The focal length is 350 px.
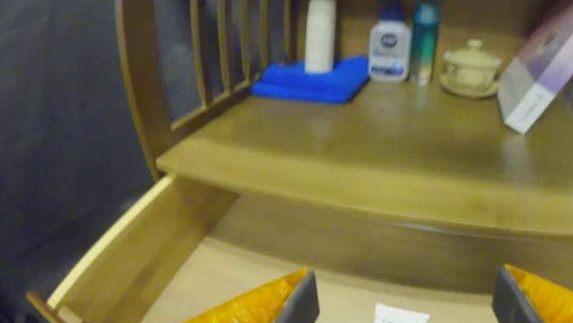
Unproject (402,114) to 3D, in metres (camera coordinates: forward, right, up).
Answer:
(0.387, 0.136, 0.064)

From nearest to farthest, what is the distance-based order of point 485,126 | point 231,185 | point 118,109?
point 231,185
point 485,126
point 118,109

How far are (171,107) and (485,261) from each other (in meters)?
1.29

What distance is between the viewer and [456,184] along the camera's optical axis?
257 millimetres

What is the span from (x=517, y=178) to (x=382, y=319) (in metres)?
0.19

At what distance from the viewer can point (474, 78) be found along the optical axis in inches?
15.24

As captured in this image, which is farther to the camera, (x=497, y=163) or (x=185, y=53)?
(x=185, y=53)

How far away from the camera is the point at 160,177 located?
0.35 meters

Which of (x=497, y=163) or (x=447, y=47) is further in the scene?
(x=447, y=47)

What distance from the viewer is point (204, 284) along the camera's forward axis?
330 mm

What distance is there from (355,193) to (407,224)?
5.0cm

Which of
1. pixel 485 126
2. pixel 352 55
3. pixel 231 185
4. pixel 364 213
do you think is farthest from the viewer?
pixel 352 55

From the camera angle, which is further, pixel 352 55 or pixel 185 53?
pixel 185 53

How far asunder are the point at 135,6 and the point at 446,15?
41.7 cm

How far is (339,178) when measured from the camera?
0.29m

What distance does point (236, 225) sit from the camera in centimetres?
40.2

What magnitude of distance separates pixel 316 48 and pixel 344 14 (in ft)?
0.27

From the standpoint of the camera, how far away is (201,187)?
0.38m

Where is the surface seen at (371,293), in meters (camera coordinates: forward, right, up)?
(0.295, 0.070, -0.142)

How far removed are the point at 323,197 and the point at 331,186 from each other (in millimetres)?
17

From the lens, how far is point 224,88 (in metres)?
0.45

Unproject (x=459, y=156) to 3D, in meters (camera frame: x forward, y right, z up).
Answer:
(0.293, 0.160, 0.005)

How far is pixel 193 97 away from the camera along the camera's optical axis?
128.4 centimetres
